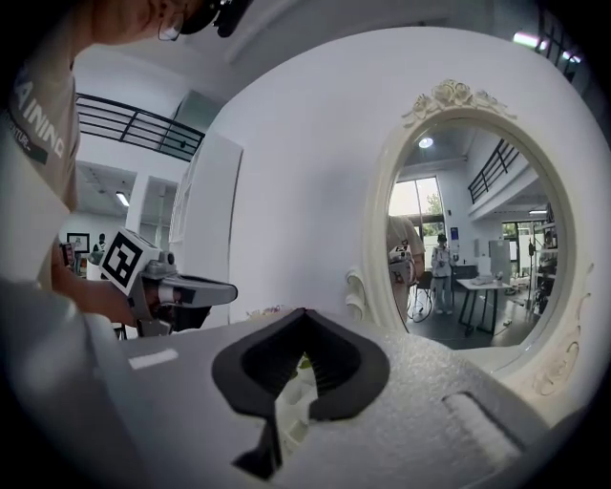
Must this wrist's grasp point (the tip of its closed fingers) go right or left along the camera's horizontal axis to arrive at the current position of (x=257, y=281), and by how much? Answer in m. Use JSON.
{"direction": "left", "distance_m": 0.192}

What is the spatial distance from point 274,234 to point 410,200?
0.433 metres

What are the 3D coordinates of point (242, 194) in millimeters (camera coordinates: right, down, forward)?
(-343, -243, 723)

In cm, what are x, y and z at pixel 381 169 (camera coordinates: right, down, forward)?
(16.2, -15.0, 27.1)

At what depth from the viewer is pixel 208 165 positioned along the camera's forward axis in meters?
0.649

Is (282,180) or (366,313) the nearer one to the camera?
(366,313)

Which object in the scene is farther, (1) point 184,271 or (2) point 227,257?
(2) point 227,257

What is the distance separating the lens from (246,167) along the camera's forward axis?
0.736 metres

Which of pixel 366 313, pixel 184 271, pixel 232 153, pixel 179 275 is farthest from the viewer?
pixel 232 153

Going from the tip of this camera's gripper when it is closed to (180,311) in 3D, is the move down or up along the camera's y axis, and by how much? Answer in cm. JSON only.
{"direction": "down", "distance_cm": 5.0}

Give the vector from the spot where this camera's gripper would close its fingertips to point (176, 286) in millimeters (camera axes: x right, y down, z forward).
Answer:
(-144, 2, 24)

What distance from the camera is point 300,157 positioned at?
1.609 feet

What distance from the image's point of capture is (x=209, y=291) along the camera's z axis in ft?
0.520

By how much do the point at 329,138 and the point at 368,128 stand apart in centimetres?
12.9

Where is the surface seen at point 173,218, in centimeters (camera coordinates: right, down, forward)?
(-114.6, -18.2, 98.4)

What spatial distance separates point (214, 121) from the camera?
1915mm

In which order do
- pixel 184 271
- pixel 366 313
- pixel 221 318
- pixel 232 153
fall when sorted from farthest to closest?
pixel 232 153
pixel 221 318
pixel 184 271
pixel 366 313

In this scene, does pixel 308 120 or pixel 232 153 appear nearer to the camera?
pixel 308 120

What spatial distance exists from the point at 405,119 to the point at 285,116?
1.919 feet

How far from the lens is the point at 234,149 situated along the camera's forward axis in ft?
2.515

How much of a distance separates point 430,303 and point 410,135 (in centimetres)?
35.4

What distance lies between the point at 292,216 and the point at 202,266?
0.538m

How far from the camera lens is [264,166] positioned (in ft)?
2.044

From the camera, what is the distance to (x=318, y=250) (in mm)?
408

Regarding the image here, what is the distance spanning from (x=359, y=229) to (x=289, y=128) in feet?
1.823

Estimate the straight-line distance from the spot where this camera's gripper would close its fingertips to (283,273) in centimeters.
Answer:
38.4

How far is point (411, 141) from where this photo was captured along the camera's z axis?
0.237m
